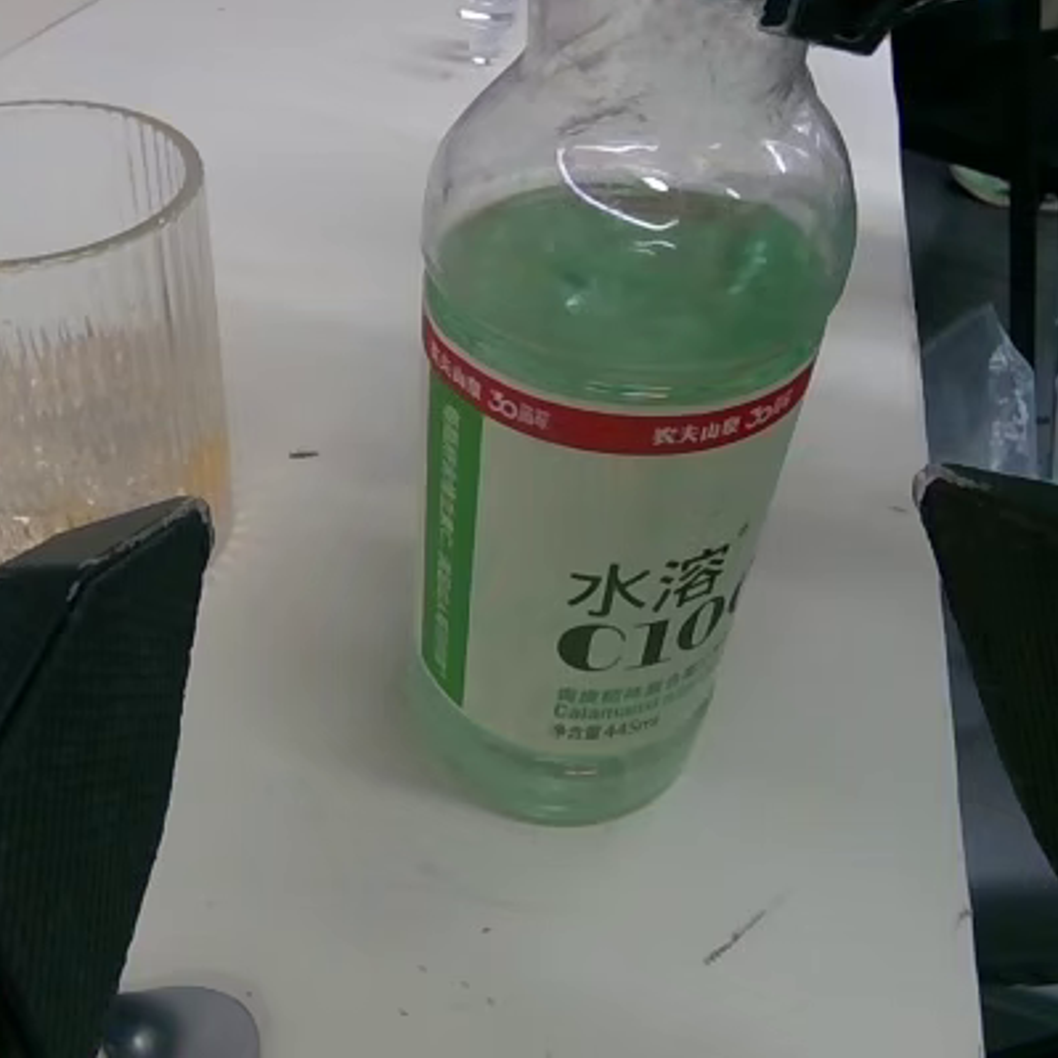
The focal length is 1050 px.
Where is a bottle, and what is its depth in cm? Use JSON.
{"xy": [643, 216], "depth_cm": 13.4}
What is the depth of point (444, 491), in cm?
16.3
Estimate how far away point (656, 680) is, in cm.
17.6
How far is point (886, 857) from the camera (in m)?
0.198
